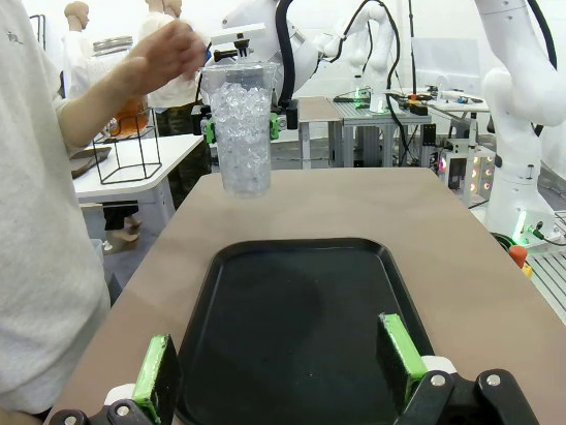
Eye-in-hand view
is the drink at (130, 117) nearer to camera compared to the black tray at (301, 331) Answer: No.
Measure the black tray at (301, 331) to the drink at (130, 117), straight line. Answer: About 731mm, straight-line.
How long would a straight line from the spot at (57, 306) to the spot at (101, 421) be? Answer: 374mm
Is the spot at (565, 59) set back farther from the camera than the spot at (101, 421)? Answer: Yes.
please estimate depth for the spot at (57, 306) Answer: Around 384mm.
Which of the two, the spot at (461, 235) or the spot at (182, 131), is further from the camera? Answer: The spot at (182, 131) is the farther one.
Calculate the distance from the spot at (182, 131) to the spot at (431, 14). Answer: My estimate is 3132mm.
From where the camera sits, does the spot at (170, 386) lie nearer than the spot at (431, 14)? Answer: Yes.
